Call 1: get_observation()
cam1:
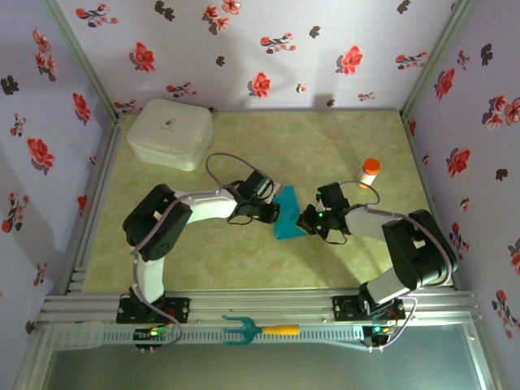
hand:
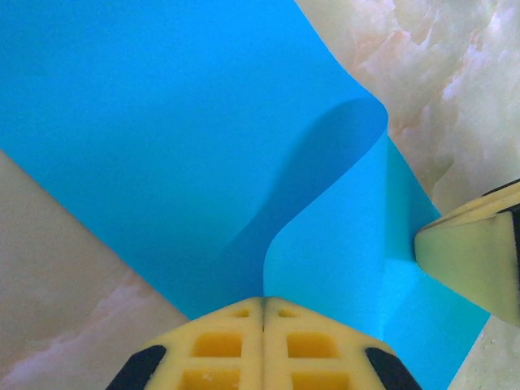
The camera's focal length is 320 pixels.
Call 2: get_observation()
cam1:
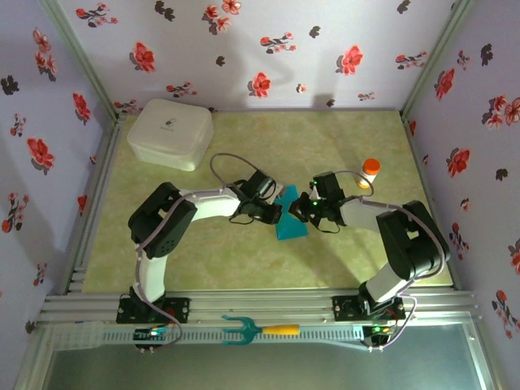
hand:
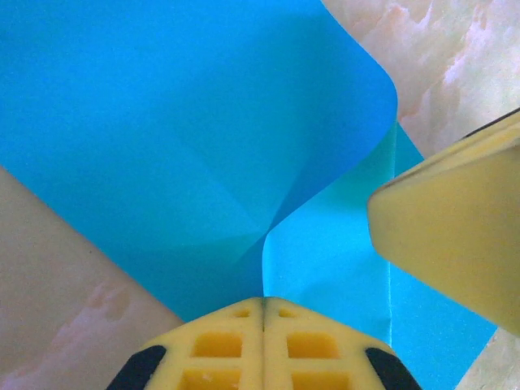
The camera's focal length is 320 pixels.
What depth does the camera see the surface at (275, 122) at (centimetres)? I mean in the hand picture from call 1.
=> 10.7 centimetres
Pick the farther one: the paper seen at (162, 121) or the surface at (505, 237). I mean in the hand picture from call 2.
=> The paper seen at (162, 121)
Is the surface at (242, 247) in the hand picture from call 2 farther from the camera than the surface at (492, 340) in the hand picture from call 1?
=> No
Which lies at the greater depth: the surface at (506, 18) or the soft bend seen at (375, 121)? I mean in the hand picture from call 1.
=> The surface at (506, 18)
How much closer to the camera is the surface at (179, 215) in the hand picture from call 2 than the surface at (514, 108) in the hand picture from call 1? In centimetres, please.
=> 7.3 centimetres
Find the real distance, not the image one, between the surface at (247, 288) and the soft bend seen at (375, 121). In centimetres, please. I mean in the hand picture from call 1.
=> 7.8 centimetres
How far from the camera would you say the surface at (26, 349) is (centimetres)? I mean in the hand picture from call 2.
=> 7.3 centimetres
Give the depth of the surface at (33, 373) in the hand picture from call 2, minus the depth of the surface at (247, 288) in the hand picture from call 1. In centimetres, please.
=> -2.9 centimetres
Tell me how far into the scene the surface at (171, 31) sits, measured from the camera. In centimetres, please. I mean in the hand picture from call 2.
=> 8.4 centimetres
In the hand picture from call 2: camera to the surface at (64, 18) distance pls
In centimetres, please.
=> 7.4 centimetres
